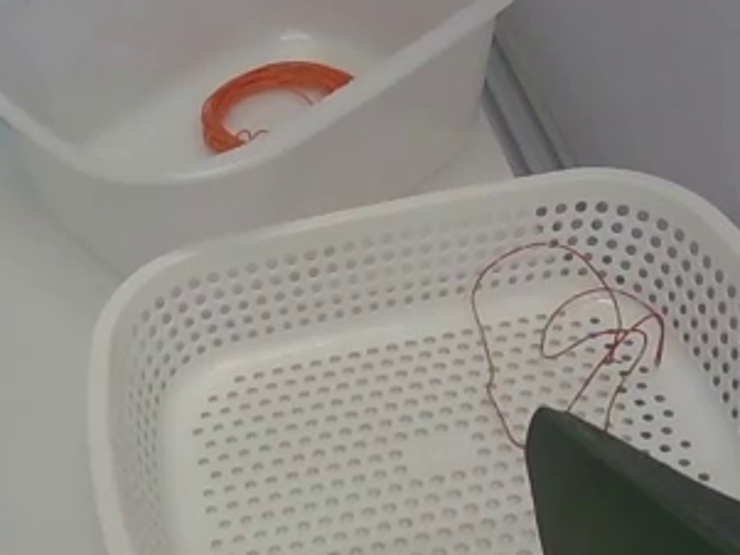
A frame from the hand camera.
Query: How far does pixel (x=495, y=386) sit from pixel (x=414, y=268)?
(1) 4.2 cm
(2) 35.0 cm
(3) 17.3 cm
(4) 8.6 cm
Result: (4)
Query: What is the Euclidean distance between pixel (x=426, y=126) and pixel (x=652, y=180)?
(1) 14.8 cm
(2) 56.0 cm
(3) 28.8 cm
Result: (1)
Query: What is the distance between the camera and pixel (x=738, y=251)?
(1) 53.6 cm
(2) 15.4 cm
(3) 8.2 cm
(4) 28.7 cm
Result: (1)
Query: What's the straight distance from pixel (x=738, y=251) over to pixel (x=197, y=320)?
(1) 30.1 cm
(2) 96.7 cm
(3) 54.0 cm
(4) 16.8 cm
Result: (1)
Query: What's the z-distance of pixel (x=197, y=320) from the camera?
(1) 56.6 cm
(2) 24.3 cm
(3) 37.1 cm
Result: (1)
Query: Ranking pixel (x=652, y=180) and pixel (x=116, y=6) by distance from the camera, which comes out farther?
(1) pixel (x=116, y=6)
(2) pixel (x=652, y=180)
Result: (1)
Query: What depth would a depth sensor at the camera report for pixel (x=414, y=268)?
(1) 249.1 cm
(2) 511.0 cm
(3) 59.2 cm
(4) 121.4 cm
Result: (3)
